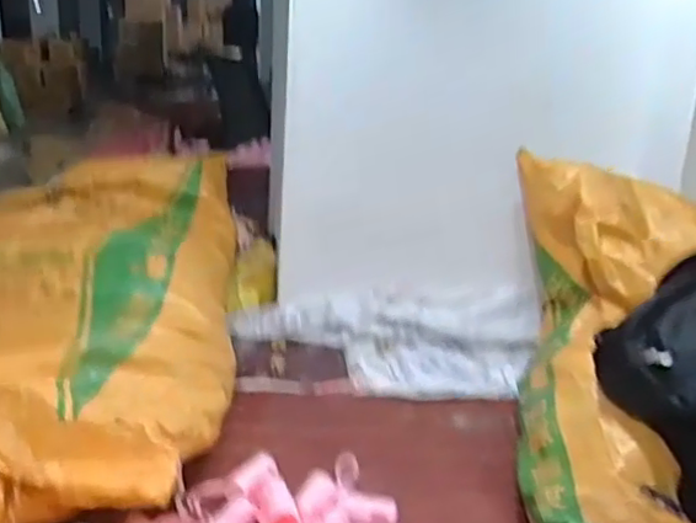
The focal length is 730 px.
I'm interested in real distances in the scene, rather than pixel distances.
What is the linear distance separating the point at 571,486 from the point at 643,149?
60.7 cm

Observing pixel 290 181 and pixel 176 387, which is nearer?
pixel 176 387

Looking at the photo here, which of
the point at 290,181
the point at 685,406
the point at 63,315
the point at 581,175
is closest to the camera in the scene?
the point at 685,406

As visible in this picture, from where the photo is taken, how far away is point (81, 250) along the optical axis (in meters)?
1.000

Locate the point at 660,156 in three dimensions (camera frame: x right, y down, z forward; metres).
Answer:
(0.450, -0.152, 1.131)

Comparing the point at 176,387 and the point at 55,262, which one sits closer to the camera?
the point at 176,387

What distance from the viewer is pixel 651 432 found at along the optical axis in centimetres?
73.1

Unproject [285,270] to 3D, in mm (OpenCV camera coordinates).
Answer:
(-108, 15, 1239)

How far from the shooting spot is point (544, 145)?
1188mm

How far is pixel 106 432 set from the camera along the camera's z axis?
2.121 feet

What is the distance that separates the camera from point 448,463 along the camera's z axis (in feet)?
2.991

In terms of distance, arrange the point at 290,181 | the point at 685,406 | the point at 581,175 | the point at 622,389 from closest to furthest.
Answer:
the point at 685,406
the point at 622,389
the point at 581,175
the point at 290,181

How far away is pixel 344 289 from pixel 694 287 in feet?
1.918

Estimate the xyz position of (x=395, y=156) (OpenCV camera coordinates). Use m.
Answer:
(0.074, -0.171, 1.217)

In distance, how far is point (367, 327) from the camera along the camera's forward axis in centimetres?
119.1

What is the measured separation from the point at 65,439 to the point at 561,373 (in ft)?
1.792

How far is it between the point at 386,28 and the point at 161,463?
0.783 meters

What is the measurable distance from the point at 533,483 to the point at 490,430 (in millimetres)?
221

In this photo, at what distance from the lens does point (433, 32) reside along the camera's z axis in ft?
3.775

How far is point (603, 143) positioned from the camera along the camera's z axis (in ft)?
3.825

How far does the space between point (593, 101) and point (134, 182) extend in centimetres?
75.2

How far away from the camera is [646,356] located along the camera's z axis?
0.714 meters

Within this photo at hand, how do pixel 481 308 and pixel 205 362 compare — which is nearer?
pixel 205 362
